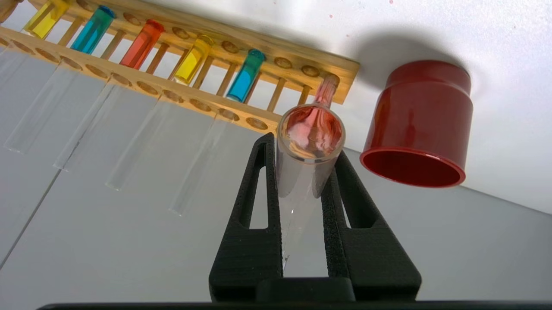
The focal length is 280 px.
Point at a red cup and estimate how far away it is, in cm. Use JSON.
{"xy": [411, 98], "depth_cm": 22.2}
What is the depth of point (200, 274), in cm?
41.6
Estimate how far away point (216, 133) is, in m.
0.263
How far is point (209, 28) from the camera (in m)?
0.277
